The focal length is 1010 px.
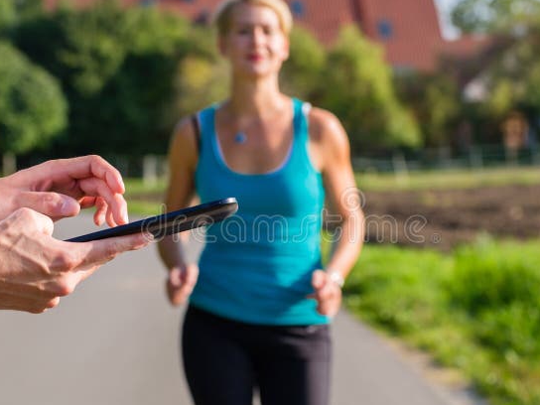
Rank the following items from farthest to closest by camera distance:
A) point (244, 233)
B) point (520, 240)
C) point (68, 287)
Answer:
point (520, 240) > point (244, 233) > point (68, 287)

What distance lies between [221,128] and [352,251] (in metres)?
0.62

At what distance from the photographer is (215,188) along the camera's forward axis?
3.29m

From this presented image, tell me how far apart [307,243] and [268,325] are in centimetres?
29

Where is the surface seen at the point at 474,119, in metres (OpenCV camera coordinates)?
(9.41, -3.80, 46.40)

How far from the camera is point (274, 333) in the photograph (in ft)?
10.4

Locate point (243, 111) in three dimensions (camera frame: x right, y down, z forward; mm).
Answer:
(-89, -308, 3448)

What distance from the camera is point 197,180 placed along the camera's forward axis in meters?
3.41

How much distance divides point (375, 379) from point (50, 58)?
42.9 meters

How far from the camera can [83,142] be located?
4628cm

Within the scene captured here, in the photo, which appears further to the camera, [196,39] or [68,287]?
[196,39]

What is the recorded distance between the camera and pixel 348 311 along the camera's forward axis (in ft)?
29.2

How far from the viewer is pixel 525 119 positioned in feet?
154

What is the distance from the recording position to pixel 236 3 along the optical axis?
347 centimetres

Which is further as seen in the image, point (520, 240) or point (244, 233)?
point (520, 240)

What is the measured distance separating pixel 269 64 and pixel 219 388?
3.59ft

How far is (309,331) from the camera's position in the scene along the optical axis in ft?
10.5

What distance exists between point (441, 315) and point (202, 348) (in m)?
4.91

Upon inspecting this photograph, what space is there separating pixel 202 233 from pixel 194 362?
0.52m

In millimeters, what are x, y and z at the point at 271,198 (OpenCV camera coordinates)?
(5, -14, 3198)

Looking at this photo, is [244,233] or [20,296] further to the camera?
[244,233]

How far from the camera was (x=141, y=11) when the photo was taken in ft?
154

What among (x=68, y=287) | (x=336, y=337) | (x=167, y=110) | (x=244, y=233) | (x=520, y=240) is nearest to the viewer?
(x=68, y=287)
